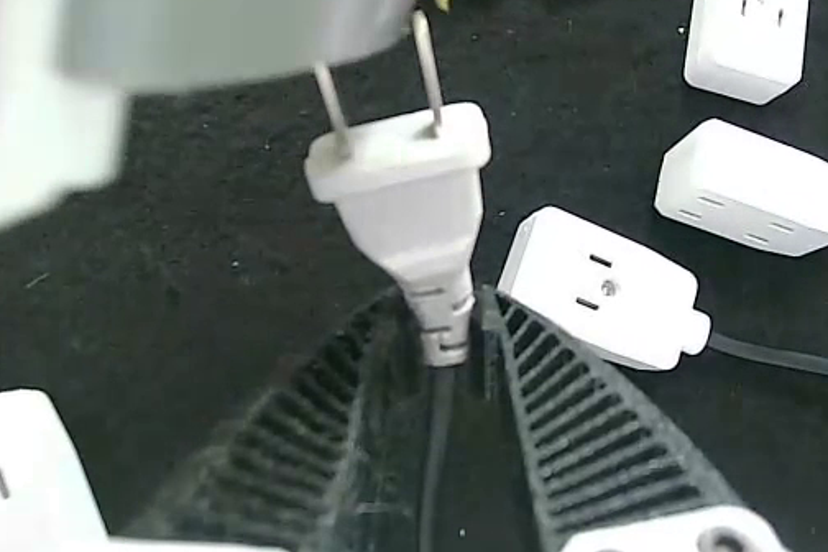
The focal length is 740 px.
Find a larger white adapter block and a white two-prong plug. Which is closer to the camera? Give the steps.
Larger white adapter block: at (748, 20), depth ≈ 21.6 cm
White two-prong plug: at (401, 174), depth ≈ 10.0 cm
Depths: 10.0 < 21.6
Closer to the camera: white two-prong plug
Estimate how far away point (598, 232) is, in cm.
19.2
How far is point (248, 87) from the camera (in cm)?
20.1
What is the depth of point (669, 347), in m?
0.192
